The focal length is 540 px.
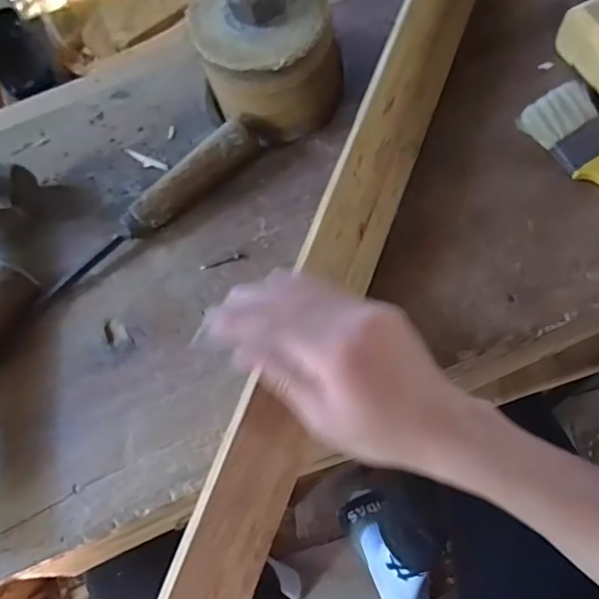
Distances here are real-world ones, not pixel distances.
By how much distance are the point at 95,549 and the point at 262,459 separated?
213 millimetres

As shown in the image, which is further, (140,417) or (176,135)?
(176,135)

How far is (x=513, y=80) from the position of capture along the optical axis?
1.436 feet

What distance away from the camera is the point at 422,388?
0.30 meters

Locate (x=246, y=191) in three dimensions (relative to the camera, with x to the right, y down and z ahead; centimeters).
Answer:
(-3.8, -8.0, 45.1)

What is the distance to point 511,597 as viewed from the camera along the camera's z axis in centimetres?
48.4

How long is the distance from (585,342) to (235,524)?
1.060ft

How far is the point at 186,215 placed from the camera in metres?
0.45

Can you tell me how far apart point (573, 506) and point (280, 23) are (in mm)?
387

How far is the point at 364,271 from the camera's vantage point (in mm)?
392

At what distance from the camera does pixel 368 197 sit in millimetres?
396

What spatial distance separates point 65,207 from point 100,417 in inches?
7.05

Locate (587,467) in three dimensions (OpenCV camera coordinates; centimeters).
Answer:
(19.3, 11.2, 32.5)

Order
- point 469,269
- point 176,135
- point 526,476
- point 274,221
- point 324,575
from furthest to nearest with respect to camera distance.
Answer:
1. point 324,575
2. point 176,135
3. point 274,221
4. point 469,269
5. point 526,476

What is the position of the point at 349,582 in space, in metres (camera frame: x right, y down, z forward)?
(0.094, 0.527, 0.917)

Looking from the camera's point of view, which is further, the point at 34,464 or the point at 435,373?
the point at 34,464

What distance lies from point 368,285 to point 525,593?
35.9 cm

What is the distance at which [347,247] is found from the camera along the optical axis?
38.3cm

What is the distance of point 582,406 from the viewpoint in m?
1.00

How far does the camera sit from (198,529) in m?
0.30

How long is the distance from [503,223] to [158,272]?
0.26 metres

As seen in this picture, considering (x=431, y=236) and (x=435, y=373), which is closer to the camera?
(x=435, y=373)

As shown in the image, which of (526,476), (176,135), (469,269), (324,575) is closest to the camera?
(526,476)
